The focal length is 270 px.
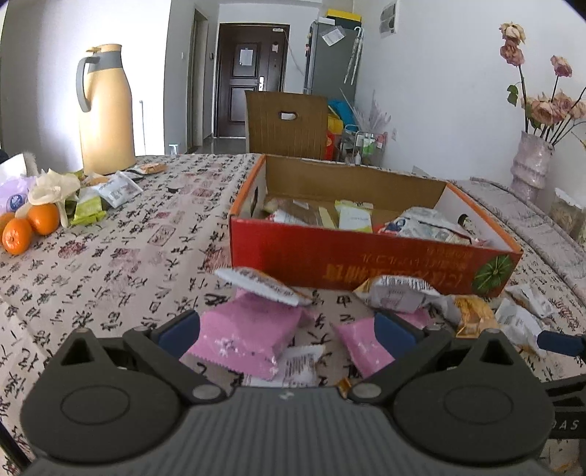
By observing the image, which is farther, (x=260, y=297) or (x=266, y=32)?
(x=266, y=32)

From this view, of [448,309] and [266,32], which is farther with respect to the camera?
[266,32]

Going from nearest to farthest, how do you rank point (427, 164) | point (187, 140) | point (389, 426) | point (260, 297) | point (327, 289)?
point (389, 426), point (260, 297), point (327, 289), point (427, 164), point (187, 140)

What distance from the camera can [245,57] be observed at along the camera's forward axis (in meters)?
3.794

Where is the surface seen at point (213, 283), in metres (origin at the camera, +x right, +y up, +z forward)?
(-0.072, -0.038, 0.257)

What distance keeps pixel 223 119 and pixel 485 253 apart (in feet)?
15.630

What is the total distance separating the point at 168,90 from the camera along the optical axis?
90.21 inches

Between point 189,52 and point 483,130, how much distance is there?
3287mm

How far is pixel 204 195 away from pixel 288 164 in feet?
0.483

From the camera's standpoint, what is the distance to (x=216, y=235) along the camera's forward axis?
1.081 ft

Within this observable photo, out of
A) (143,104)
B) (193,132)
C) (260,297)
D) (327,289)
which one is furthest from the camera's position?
(193,132)

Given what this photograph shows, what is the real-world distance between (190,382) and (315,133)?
4.130 ft

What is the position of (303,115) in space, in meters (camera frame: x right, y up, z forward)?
(0.071, 0.586, 1.143)

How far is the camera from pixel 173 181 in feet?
1.594

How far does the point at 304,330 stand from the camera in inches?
8.62

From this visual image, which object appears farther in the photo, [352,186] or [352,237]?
[352,186]

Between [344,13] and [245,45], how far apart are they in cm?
205.7

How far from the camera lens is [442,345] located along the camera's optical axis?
7.7cm

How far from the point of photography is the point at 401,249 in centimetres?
23.1

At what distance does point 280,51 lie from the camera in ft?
12.344

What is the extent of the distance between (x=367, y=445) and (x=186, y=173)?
57.4 centimetres

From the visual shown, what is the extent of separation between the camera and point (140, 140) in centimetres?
238.9

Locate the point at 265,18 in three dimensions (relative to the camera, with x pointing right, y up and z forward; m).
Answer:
(-0.375, 3.736, 3.352)
